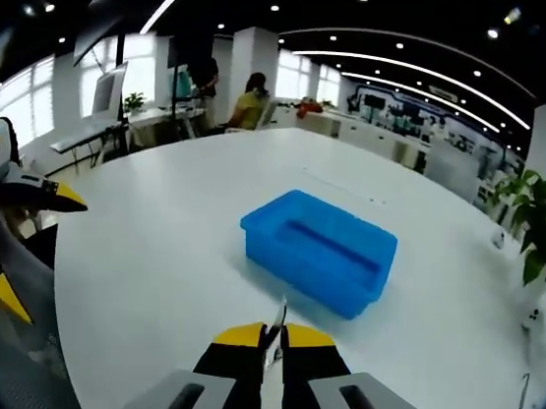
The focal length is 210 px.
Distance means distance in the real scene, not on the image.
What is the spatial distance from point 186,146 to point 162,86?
4.082 m

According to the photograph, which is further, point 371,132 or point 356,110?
point 356,110

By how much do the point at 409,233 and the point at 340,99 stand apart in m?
6.476

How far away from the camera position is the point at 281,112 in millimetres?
3184

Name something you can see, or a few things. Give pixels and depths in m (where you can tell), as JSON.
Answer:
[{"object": "tweezers", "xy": [275, 327]}, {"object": "container", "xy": [322, 248], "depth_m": 0.280}]

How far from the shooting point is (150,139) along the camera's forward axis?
2479mm

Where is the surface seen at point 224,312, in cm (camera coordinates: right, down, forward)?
(-4.8, 10.7, 18.3)

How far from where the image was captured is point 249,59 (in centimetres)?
313.0

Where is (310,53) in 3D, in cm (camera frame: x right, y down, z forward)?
(102.8, -424.1, 459.2)

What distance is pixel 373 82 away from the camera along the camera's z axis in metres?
4.832

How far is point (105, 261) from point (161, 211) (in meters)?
0.134

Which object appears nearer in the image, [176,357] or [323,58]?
[176,357]

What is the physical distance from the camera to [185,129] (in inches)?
85.04

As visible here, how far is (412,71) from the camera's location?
11.455 feet

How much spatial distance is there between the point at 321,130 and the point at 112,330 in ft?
12.007

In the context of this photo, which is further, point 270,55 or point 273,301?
point 270,55

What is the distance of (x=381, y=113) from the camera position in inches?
173.71

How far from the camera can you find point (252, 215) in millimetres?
244
